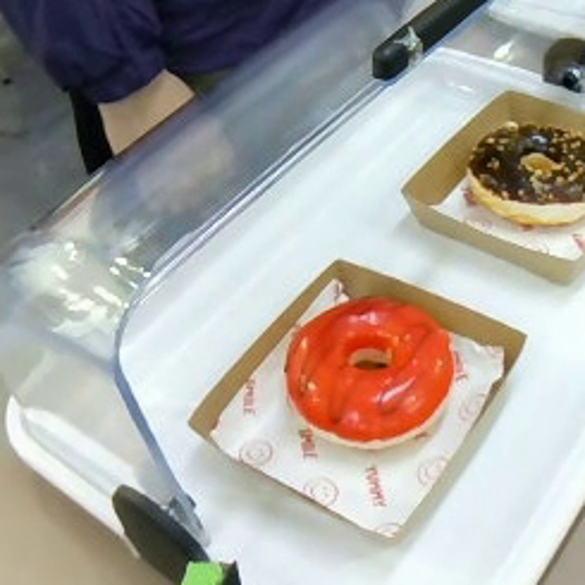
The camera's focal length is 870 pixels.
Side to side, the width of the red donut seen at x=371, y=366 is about 0.09 meters.
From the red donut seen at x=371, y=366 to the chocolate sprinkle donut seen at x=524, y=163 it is 0.20 meters.
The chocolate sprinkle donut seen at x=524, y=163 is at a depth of 0.58 meters.
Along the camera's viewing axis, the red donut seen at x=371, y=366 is 0.47 meters out.
